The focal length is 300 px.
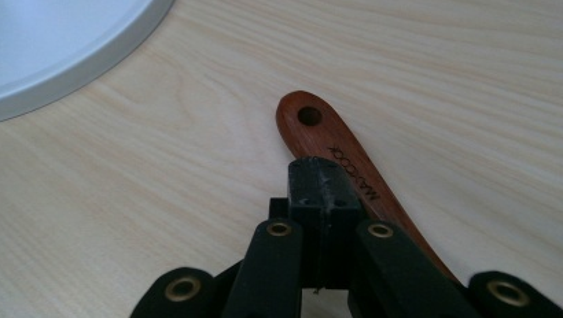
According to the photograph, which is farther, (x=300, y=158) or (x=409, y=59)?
(x=409, y=59)

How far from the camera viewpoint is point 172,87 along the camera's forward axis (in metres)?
0.149

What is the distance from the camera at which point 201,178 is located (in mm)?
123

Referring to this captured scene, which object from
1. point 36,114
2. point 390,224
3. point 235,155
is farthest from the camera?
point 36,114

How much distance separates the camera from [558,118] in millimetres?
123

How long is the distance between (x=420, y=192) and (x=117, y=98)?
0.146 m

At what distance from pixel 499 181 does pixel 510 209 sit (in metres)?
0.011

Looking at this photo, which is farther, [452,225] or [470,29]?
[470,29]

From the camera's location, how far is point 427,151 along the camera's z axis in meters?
0.121

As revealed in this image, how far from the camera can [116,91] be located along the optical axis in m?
0.151

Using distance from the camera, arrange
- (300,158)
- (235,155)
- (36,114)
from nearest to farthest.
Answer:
(300,158)
(235,155)
(36,114)

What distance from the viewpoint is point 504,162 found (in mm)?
115

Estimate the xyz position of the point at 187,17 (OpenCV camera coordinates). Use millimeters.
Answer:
(-55, -84, 175)

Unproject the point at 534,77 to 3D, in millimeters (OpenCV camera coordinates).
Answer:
(115, -37, 134)

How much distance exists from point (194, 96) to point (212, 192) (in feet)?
0.173

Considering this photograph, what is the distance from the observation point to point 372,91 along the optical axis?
13.8 cm

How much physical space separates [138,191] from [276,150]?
60mm

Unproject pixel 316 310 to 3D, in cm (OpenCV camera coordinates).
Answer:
(0.9, 4.0, 7.8)

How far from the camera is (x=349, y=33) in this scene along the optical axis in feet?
0.515

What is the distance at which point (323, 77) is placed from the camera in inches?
5.66

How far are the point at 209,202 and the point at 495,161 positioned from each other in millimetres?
113

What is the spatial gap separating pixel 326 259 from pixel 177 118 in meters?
0.098
